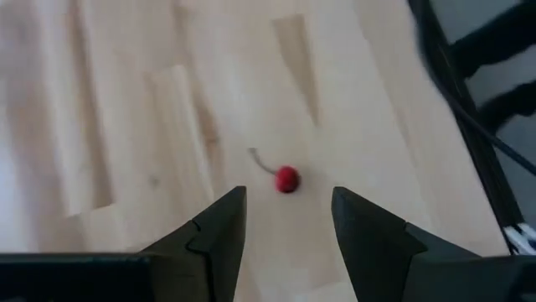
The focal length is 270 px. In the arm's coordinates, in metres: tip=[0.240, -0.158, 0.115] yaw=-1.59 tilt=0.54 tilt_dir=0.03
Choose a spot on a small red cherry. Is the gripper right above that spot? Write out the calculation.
Small red cherry: pixel (286, 178)
Where the gripper would land: (287, 203)
Offset right in the picture ≈ 0.000 m
Offset up in the picture ≈ 0.021 m
Picture right, in the arm's axes = (cos(yaw), sin(yaw)) = (cos(-1.59), sin(-1.59)) = (-0.019, -1.000)
Picture up, in the arm's axes = (-sin(yaw), cos(yaw)) = (1.000, -0.019)
Move = offset right * picture right + offset up * picture up = 0.000 * (-0.019, -1.000) + 0.021 * (1.000, -0.019) = (0.021, 0.000) m
New position = tip + move = (0.240, -0.158) + (0.021, 0.000) = (0.261, -0.158) m
Distance to move = sqrt(0.021^2 + 0.000^2) = 0.021 m
Lined up (within 0.02 m)? 0.021 >= 0.02, so no
